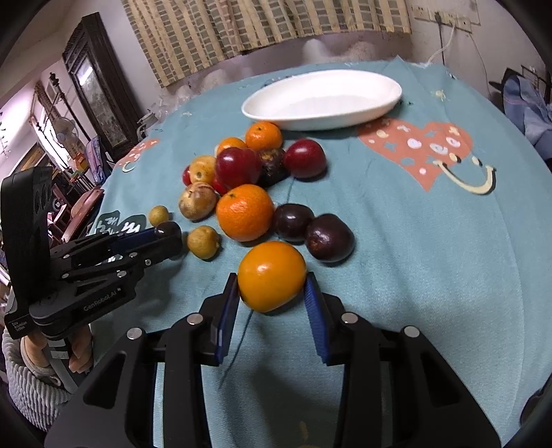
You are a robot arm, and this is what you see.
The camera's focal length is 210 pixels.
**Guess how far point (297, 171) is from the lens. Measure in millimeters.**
188

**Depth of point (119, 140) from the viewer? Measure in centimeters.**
133.0

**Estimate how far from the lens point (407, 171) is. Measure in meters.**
0.164

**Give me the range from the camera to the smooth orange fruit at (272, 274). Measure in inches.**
4.1

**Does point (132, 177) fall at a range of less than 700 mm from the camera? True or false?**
true

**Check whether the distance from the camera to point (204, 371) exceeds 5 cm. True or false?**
true

